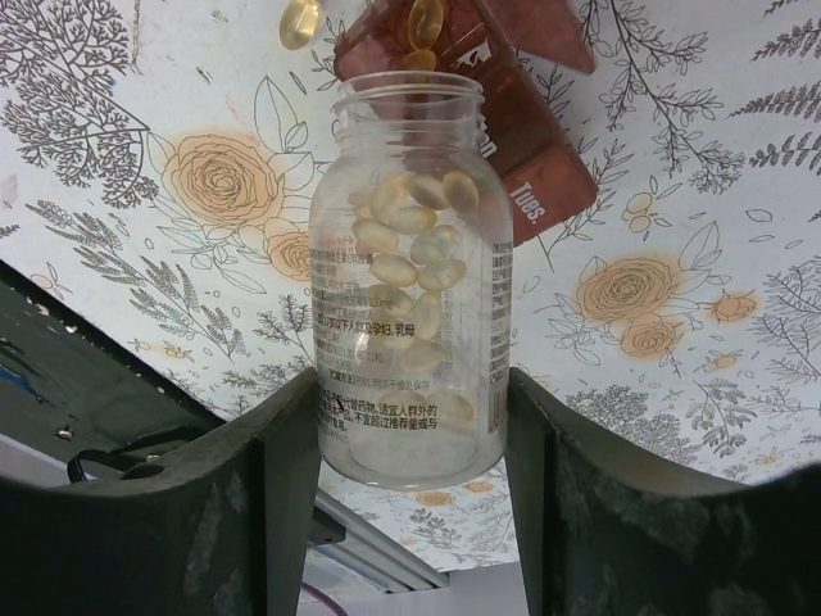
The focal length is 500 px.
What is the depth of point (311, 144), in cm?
17.0
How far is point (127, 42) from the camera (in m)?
0.145
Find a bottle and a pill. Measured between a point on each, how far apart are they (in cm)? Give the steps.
Bottle: pixel (412, 231), depth ≈ 10.7 cm
Pill: pixel (394, 270), depth ≈ 10.7 cm
Gap in the image plane ≈ 0.9 cm
Depth gap = 10.7 − 10.7 = 0.0 cm
Distance = √(gap in the image plane² + depth gap²) = √(0.9² + 0.0²) = 0.9 cm
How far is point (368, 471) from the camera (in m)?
0.116
